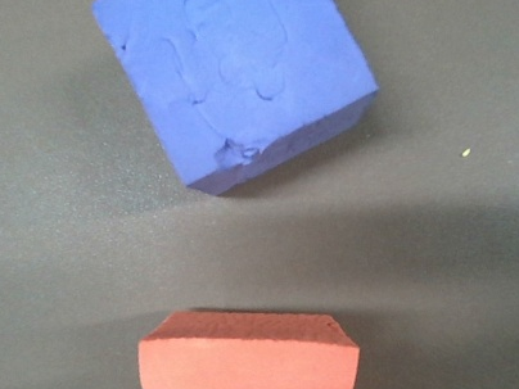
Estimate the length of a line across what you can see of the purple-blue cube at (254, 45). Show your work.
Real size ≈ 5.9 cm
Opposite edges: (143, 104), (334, 4)
Size in pixels = √((334 − 143)² + (104 − 4)²) = 216 px
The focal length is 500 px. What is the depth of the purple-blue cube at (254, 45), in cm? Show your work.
Distance from the camera = focal length × real size ÷ size in pixels = 500 × 5.9 ÷ 216 = 13.7 cm
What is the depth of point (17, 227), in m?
0.197
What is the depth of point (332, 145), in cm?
19.5
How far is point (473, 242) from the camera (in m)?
0.196
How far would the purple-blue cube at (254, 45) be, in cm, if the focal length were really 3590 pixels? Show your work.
Distance from the camera = focal length × real size ÷ size in pixels = 3590 × 5.9 ÷ 216 = 98.1 cm
